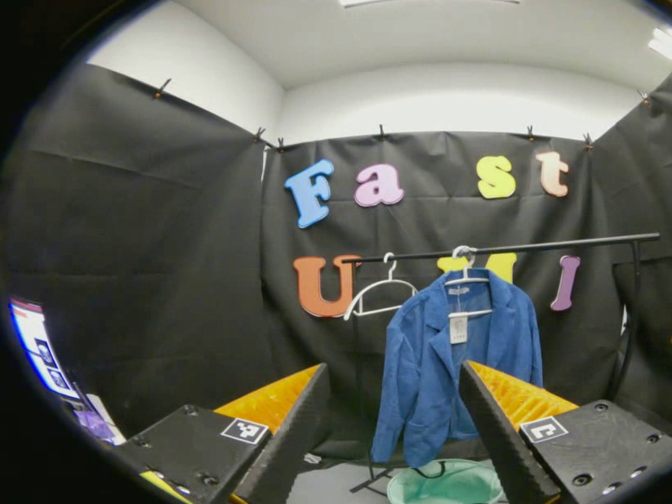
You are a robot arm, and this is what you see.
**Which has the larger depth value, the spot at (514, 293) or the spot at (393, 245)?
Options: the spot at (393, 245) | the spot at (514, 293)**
the spot at (393, 245)

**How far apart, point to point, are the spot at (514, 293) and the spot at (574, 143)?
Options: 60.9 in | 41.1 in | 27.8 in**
41.1 in

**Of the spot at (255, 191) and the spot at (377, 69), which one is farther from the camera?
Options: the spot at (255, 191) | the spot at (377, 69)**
the spot at (377, 69)

